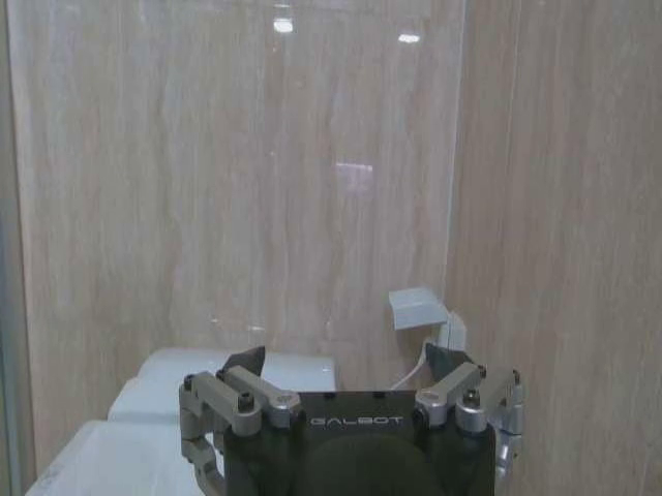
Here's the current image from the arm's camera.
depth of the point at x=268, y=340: 868 mm.
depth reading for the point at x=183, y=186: 824 mm.
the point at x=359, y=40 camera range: 807 mm.
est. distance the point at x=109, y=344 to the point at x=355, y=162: 727 mm.
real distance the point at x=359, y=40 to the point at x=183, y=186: 507 mm.
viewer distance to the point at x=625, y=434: 342 mm.
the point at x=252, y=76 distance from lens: 800 mm.
